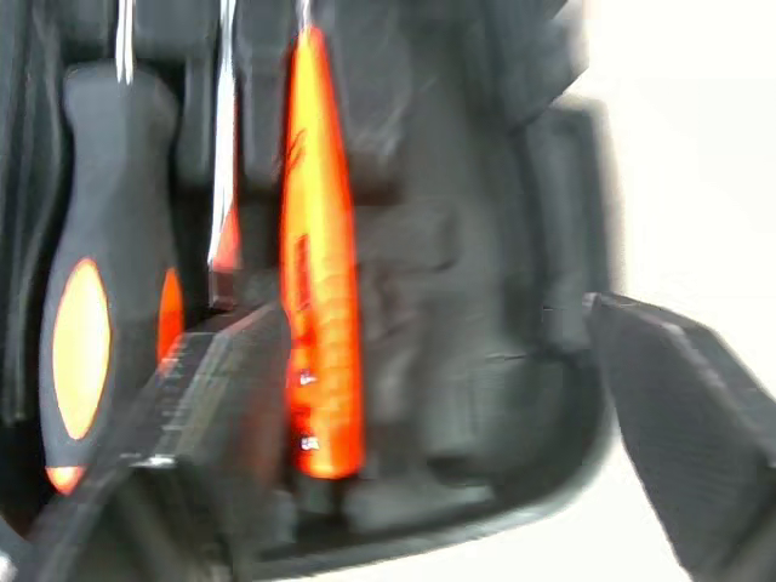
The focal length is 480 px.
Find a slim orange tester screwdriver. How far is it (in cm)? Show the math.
Location: (319, 287)
Edge pixels: (281, 241), (352, 237)
Size in the image = √((352 - 281)² + (241 - 237)²) = 71 px
Actual size ≈ 1.7 cm
Distance = focal length × actual size / size in the image = 480 × 1.7 / 71 = 11.5 cm
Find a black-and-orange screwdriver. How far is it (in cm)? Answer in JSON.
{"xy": [114, 300], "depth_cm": 9.5}
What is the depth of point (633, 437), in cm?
8.2
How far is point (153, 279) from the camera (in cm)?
10.0
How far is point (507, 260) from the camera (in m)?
0.132
